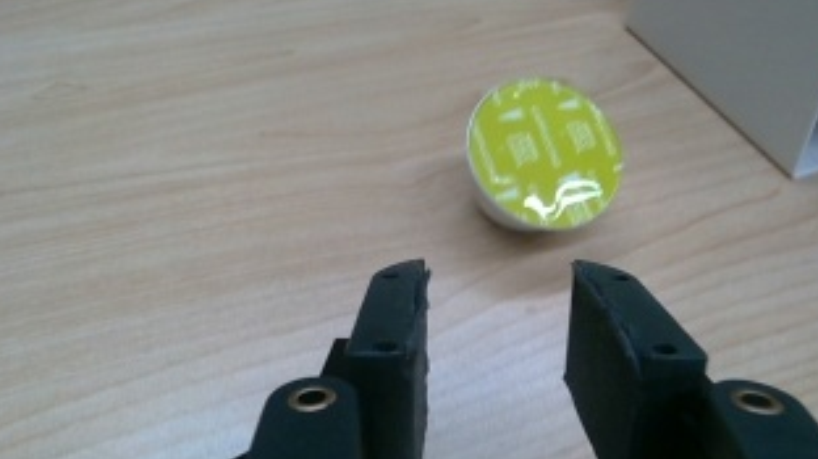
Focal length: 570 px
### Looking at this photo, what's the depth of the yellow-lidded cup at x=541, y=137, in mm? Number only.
186

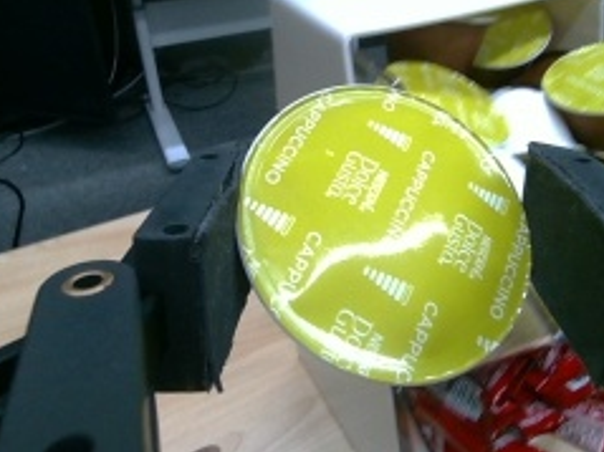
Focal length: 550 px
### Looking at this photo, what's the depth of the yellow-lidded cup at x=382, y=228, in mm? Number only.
79

